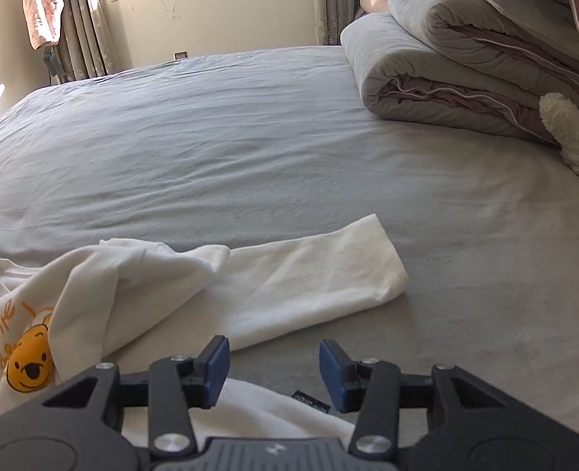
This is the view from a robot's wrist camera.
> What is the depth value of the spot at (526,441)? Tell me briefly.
It's roughly 0.046m from the lens.
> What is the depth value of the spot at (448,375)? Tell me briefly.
It's roughly 0.079m from the lens.
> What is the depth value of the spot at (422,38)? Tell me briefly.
It's roughly 0.463m from the lens.
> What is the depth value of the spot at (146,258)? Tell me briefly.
It's roughly 0.216m from the lens.
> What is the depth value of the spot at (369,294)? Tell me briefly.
It's roughly 0.252m from the lens.
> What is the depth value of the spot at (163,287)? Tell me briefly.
It's roughly 0.231m from the lens.
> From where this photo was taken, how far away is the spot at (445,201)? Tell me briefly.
It's 0.342m away.
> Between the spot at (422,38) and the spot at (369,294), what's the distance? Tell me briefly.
About 0.451m.
